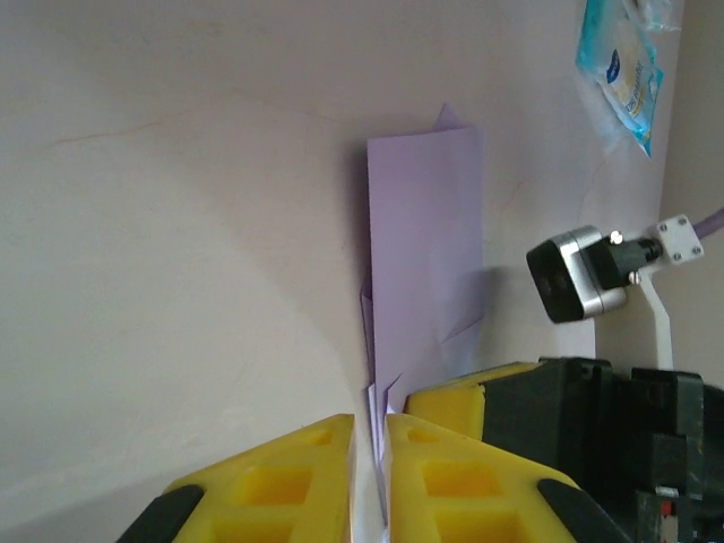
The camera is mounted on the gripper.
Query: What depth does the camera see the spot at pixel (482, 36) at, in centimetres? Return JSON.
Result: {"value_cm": 22.0}
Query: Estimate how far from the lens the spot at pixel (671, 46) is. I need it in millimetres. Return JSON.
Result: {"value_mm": 506}
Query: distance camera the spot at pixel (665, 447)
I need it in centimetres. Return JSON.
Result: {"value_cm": 15.4}
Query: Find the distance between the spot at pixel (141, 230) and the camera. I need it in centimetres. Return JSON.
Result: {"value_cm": 11.5}
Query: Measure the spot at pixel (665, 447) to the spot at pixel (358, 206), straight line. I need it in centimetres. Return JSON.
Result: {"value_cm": 13.9}
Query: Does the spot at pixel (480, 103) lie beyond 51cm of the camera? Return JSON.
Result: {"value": false}
